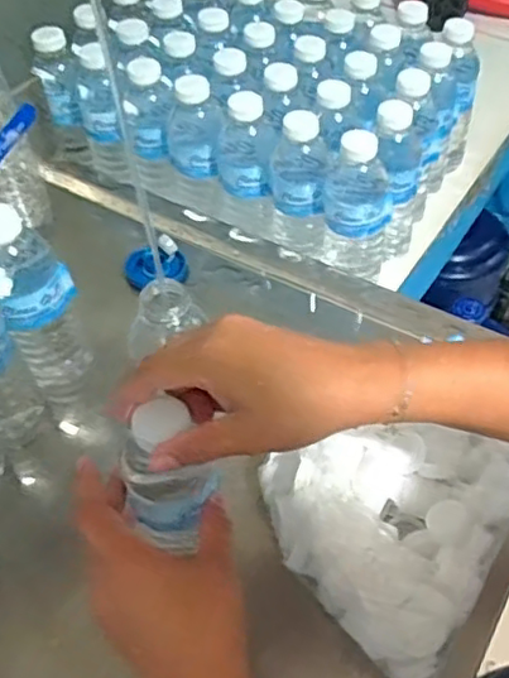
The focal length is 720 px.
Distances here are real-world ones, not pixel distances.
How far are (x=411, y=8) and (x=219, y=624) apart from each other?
2.138 feet

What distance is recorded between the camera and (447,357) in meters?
0.377

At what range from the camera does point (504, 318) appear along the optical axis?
67.45 inches

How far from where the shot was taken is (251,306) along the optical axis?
0.698 metres

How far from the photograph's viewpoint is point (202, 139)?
713mm

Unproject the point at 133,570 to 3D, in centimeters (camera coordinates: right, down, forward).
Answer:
(-6.1, 12.1, 38.3)

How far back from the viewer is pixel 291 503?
51.3cm

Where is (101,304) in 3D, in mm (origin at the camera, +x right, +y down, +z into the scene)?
(-149, -32, 746)

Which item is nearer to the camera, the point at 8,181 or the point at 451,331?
the point at 451,331

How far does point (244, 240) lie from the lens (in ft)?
2.410

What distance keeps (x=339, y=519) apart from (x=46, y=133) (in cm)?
54.3

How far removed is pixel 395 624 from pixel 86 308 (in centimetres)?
44.7

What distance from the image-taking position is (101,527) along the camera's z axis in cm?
39.9

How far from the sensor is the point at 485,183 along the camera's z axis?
2.884 ft

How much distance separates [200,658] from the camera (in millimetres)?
364

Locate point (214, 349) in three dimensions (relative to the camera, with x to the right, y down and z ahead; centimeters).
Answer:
(-1.9, 0.6, 37.4)

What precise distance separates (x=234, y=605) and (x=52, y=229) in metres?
0.506

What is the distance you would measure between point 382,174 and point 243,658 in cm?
44.3

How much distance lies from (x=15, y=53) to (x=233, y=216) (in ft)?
0.930
